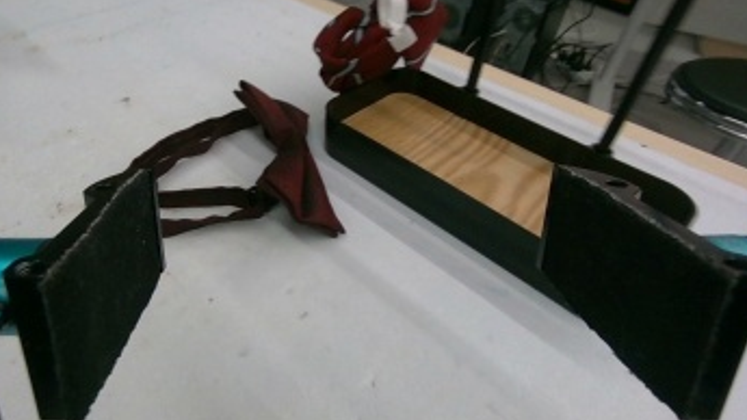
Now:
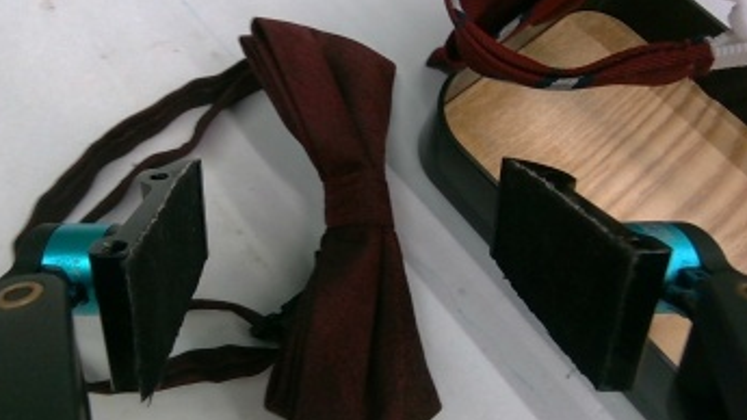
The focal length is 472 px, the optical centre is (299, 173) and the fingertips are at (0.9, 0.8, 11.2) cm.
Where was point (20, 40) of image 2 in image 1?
[113, 117]
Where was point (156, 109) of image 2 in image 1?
[189, 130]
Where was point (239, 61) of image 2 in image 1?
[232, 112]
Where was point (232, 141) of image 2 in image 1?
[228, 148]
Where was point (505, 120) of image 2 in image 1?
[365, 127]
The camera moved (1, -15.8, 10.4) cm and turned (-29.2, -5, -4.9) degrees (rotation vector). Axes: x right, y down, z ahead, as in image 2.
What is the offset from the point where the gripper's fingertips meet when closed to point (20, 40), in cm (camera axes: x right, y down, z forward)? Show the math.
Match in image 1: (113, 117)
Lens distortion: small
With the camera's turn undone = (113, 117) rotated by (29.2, 5, 4.9) degrees = (141, -181)
Shift in y = -181 − 40 = -221 px
Pixels from centre = -181 − 173 = -354 px
Depth = (focal length × move down − pixels from centre × move ahead) ÷ shift = (472 × (-15.8) − (-354) × 10.4) ÷ (-221) = (-7457.6 − (-3681.6)) ÷ (-221) = -3776 ÷ (-221) = 17.1 cm
Right of the camera = (x − centre x) × depth ÷ focal length = (20 − 299) × 17.1 ÷ 472 = -10.1 cm
Down from the camera = (y − centre y) × depth ÷ focal length = (40 − 173) × 17.1 ÷ 472 = -4.8 cm
From the fingertips = (right, down, depth) − fingertips = (-10.1, -4.8, 17.1) − (0.9, 0.8, 11.2) = (-11.0, -5.6, 5.9) cm
Between the fingers? no
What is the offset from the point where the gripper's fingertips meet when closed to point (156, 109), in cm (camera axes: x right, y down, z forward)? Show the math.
Match in image 1: (189, 130)
Lens distortion: small
With the camera's turn undone = (189, 130) rotated by (29.2, 5, 4.9) degrees = (231, -157)
Shift in y = -157 − 109 = -266 px
Pixels from centre = -157 − 173 = -330 px
Depth = (focal length × move down − pixels from centre × move ahead) ÷ shift = (472 × (-15.8) − (-330) × 10.4) ÷ (-266) = (-7457.6 − (-3432)) ÷ (-266) = -4025.6 ÷ (-266) = 15.1 cm
Right of the camera = (x − centre x) × depth ÷ focal length = (156 − 299) × 15.1 ÷ 472 = -4.6 cm
Down from the camera = (y − centre y) × depth ÷ focal length = (109 − 173) × 15.1 ÷ 472 = -2.0 cm
From the fingertips = (right, down, depth) − fingertips = (-4.6, -2.0, 15.1) − (0.9, 0.8, 11.2) = (-5.5, -2.8, 3.9) cm
Between the fingers? no
